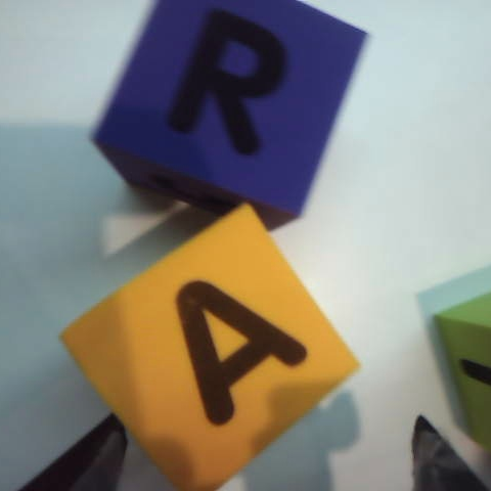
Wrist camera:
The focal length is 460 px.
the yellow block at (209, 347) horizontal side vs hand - Left.
